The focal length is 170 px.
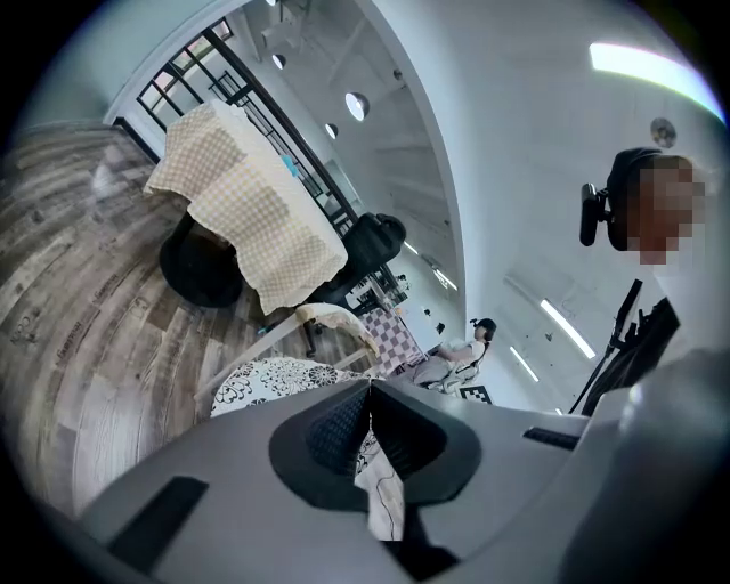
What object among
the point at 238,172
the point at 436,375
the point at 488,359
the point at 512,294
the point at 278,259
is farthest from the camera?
the point at 488,359

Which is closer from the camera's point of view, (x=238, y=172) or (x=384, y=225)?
(x=238, y=172)

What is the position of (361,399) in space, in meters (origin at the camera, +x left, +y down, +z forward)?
(0.003, 0.062, 0.093)

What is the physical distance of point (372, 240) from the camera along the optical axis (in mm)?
1076

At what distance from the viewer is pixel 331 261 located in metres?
0.686

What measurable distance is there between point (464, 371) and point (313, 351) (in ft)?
4.614

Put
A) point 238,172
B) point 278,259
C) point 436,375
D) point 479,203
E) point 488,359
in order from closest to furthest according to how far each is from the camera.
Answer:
point 238,172
point 278,259
point 436,375
point 479,203
point 488,359

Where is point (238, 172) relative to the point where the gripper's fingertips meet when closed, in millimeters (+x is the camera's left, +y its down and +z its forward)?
(314, -347, 199)

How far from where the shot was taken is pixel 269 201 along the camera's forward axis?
1.265 ft

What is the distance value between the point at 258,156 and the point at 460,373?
1.982m

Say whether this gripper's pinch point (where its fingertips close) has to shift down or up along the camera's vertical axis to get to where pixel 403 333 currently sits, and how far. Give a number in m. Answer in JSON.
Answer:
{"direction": "down", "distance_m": 0.310}

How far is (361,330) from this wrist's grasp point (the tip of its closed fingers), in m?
0.463

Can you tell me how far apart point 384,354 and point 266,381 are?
125.4cm

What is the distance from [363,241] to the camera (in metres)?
1.128

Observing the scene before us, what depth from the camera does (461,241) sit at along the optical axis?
241.1cm

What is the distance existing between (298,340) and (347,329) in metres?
0.987

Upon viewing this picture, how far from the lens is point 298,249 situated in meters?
0.519

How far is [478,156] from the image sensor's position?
160.9cm

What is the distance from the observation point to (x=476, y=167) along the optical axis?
169.3 cm

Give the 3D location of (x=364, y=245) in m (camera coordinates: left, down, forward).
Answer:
(0.011, -0.319, 1.106)

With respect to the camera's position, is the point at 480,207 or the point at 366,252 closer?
the point at 366,252

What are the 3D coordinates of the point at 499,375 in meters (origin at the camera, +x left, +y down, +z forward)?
(-4.314, 2.655, 4.483)

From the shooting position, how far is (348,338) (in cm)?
236.2

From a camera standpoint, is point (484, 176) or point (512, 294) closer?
point (484, 176)

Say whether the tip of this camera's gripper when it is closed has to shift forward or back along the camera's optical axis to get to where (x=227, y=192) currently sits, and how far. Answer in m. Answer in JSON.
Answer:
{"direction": "forward", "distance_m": 0.206}

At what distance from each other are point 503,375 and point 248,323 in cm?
672.9

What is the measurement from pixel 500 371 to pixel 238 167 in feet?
22.724
